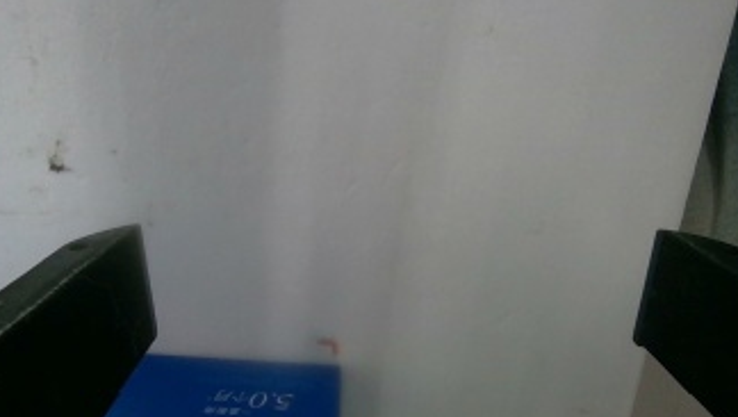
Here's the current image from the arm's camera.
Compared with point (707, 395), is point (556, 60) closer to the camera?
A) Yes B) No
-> B
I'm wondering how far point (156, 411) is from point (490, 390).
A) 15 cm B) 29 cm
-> A
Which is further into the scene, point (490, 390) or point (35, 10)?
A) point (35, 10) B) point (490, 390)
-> B
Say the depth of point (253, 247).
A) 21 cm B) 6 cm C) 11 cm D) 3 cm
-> A
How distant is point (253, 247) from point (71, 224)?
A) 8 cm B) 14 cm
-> A
